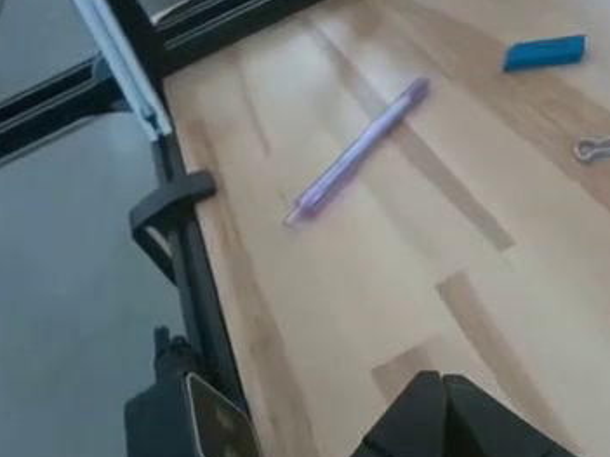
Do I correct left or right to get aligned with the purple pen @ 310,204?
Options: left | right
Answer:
left
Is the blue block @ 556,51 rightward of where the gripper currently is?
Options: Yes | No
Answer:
Yes
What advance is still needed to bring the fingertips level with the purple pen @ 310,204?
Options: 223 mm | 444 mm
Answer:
223 mm
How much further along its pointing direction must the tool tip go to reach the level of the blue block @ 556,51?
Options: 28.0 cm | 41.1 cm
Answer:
28.0 cm
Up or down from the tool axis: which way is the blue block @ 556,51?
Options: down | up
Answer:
up
